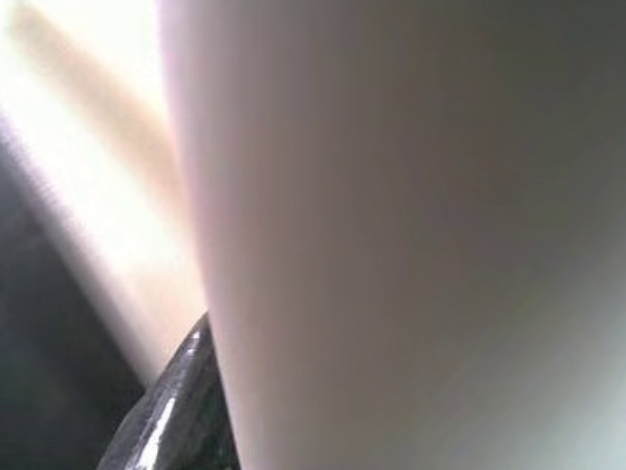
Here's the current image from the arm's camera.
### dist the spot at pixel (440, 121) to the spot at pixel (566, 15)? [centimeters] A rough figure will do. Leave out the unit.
1

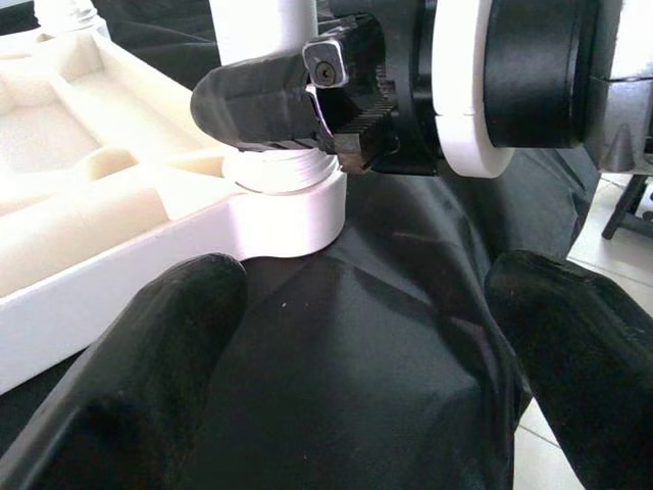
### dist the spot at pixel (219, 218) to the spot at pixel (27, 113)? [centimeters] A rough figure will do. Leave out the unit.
20

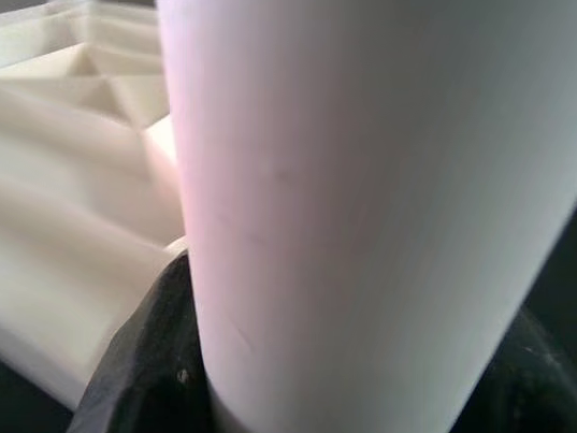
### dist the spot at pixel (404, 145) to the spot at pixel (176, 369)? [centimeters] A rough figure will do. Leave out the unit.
4

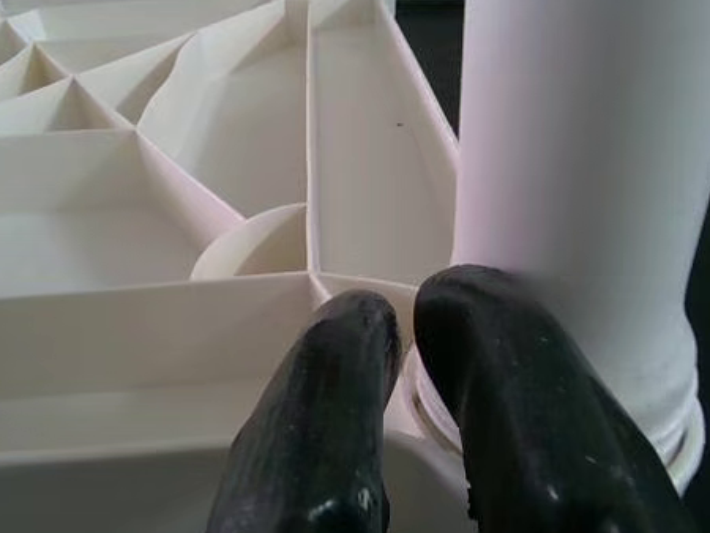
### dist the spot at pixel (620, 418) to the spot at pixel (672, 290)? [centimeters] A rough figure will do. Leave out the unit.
4

